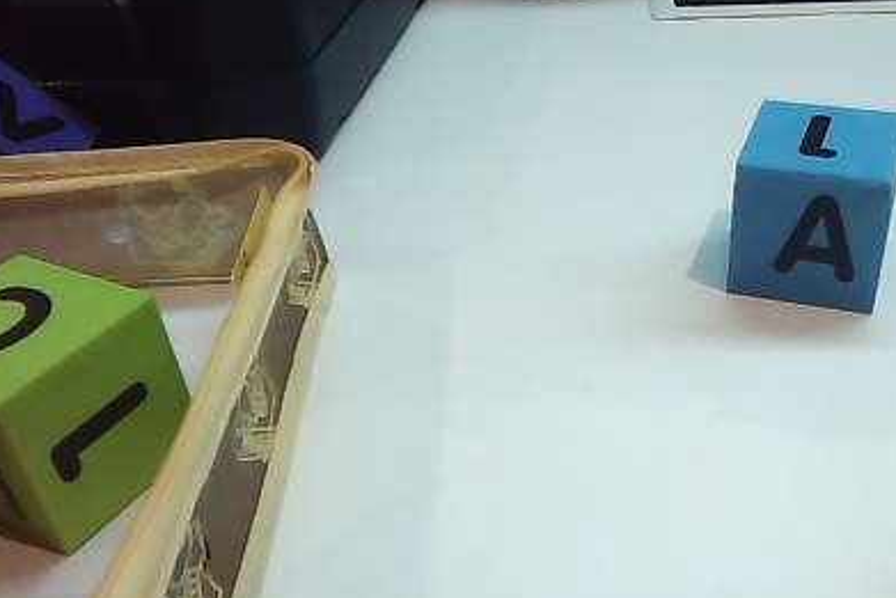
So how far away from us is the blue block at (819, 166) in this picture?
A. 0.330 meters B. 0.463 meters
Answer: A.
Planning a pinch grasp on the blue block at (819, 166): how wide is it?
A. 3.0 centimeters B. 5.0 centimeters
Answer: B.
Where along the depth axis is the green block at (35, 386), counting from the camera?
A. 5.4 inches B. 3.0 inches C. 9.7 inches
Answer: C.
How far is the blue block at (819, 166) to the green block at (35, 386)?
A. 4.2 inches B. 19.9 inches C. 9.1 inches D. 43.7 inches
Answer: C.
